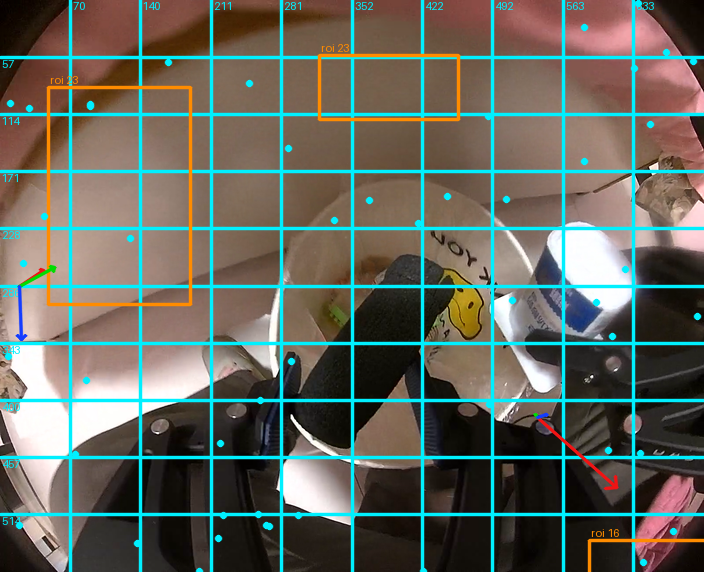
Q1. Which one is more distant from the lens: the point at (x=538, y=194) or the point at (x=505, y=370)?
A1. the point at (x=538, y=194)

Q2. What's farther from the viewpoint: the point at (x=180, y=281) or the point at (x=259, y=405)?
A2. the point at (x=180, y=281)

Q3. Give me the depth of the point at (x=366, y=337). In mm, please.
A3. 101 mm

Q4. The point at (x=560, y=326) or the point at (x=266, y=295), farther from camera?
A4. the point at (x=266, y=295)

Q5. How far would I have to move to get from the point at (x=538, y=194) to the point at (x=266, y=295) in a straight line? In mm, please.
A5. 600 mm

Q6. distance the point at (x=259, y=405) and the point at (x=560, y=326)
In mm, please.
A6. 121 mm

